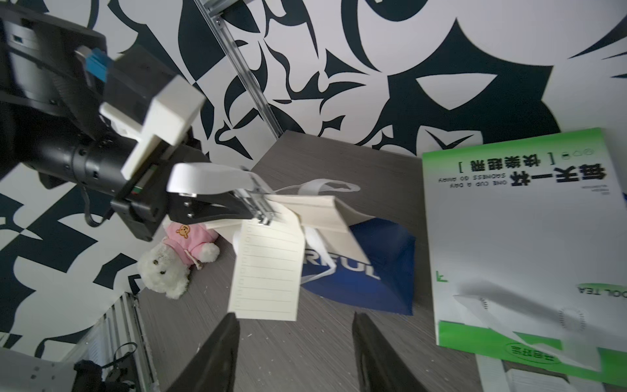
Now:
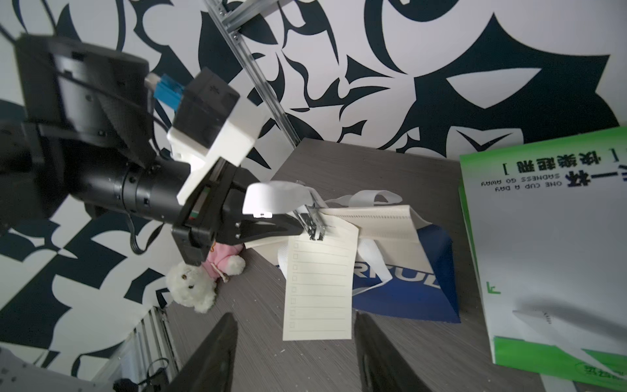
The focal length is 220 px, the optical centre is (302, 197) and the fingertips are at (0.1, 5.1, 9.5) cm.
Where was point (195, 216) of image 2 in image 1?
[137, 191]
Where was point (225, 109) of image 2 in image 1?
[154, 87]
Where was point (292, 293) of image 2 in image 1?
[241, 274]
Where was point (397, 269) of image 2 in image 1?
[342, 259]
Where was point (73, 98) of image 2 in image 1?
[24, 65]
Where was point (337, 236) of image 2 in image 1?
[285, 222]
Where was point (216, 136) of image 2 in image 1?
[147, 114]
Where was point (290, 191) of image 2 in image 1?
[221, 173]
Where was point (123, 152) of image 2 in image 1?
[75, 123]
